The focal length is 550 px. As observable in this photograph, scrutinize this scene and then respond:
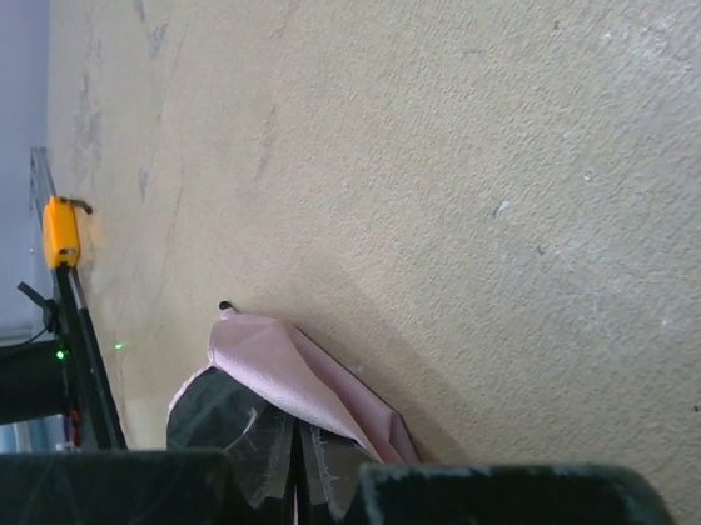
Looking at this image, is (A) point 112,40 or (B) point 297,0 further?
(A) point 112,40

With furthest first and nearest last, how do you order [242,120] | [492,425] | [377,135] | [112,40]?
[112,40] → [242,120] → [377,135] → [492,425]

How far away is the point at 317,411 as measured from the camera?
0.11m

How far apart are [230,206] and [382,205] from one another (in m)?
0.08

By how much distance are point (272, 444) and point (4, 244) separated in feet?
2.29

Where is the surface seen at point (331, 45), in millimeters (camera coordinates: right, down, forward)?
(-5, -55, 136)

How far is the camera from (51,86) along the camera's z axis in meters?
0.52

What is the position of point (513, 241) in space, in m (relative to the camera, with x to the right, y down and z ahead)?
(0.028, -0.004, 0.097)

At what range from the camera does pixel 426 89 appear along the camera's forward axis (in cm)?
11.2

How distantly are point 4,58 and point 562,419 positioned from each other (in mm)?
619

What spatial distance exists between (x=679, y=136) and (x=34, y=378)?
45.3cm

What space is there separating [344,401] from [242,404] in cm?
3.0

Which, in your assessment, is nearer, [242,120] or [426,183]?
[426,183]

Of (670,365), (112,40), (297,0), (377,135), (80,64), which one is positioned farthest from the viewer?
(80,64)

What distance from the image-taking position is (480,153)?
0.335 ft

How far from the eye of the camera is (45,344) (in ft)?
1.39

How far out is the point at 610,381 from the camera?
0.09m

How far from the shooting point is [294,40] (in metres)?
0.15

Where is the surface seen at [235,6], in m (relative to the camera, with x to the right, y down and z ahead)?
(-0.038, -0.085, 0.177)

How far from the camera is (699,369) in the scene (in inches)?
2.98

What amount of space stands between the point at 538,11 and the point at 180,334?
0.20 m

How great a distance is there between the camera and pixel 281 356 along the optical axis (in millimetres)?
140

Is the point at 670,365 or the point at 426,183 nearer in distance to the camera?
the point at 670,365
